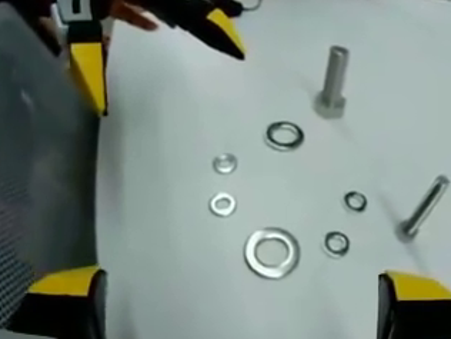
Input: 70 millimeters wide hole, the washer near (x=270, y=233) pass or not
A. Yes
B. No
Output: A
